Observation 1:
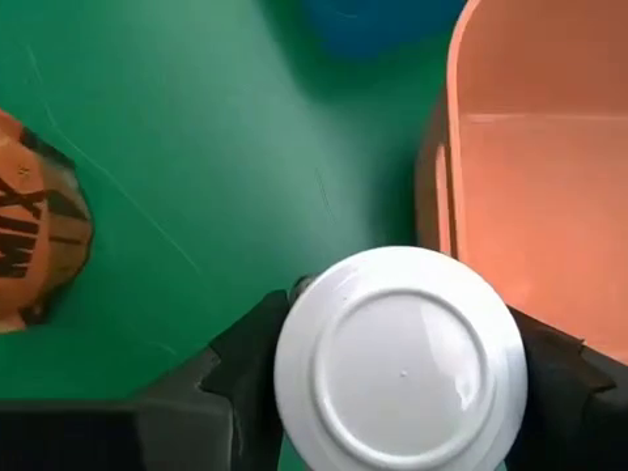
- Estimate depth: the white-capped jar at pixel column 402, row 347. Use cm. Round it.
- roughly 7 cm
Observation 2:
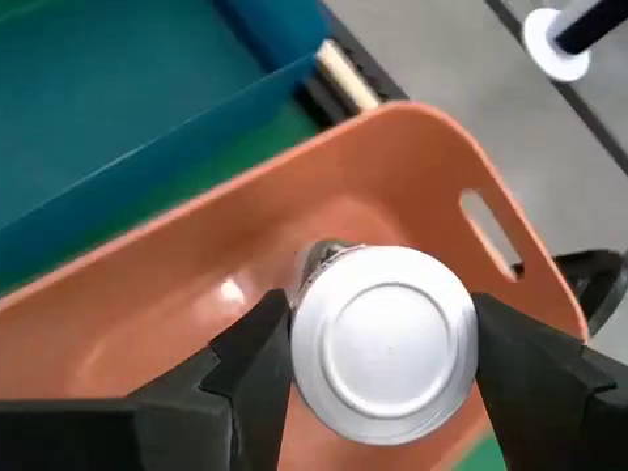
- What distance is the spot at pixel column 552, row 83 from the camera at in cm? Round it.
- roughly 146 cm
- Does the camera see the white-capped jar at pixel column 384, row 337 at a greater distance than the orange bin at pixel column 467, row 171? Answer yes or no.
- no
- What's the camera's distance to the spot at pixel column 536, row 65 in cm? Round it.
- roughly 145 cm
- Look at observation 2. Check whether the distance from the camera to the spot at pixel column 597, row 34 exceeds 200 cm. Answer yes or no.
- no
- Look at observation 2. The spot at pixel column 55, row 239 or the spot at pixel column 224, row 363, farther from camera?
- the spot at pixel column 55, row 239
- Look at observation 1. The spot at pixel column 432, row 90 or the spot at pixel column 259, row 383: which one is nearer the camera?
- the spot at pixel column 259, row 383
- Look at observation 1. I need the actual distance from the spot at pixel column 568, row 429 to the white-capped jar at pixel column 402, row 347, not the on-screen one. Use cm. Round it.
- roughly 3 cm
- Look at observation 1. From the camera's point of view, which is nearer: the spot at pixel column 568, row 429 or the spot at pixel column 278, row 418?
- the spot at pixel column 568, row 429
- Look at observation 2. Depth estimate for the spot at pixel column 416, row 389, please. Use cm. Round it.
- roughly 9 cm
